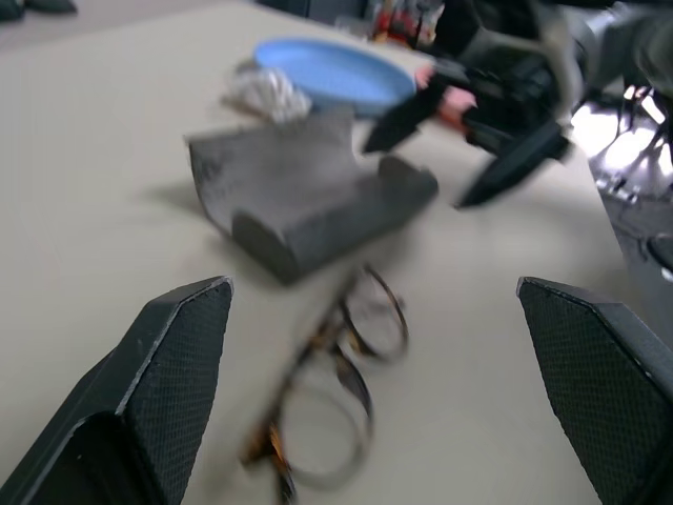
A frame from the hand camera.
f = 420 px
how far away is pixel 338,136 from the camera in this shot 0.344 meters.
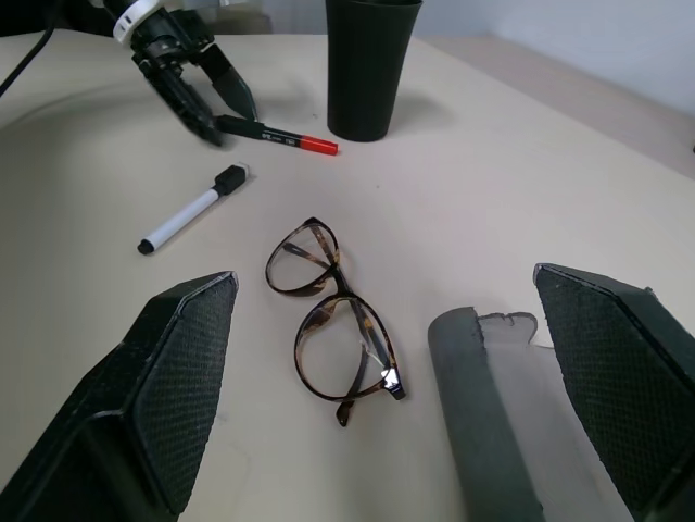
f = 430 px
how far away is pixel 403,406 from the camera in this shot 0.199 meters.
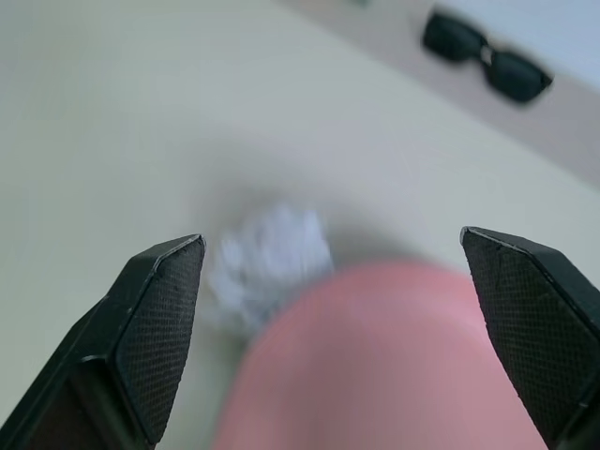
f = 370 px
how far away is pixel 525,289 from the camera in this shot 0.073 meters.
